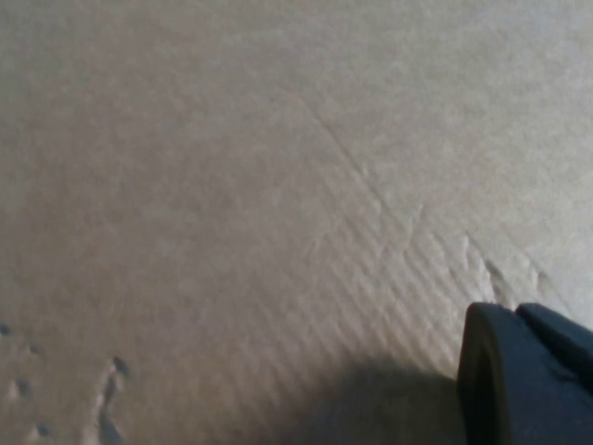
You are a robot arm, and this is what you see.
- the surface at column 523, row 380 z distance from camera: 9 cm.
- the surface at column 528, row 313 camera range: 11 cm.
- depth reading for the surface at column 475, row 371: 11 cm.
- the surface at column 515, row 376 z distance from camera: 9 cm.
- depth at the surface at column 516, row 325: 11 cm.
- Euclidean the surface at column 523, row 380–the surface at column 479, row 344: 2 cm.
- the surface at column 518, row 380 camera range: 9 cm.
